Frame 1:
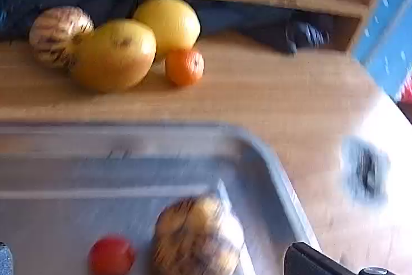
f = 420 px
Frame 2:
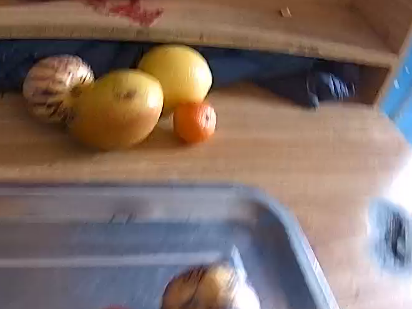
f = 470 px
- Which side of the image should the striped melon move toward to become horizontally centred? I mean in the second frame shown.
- right
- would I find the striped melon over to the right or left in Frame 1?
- left
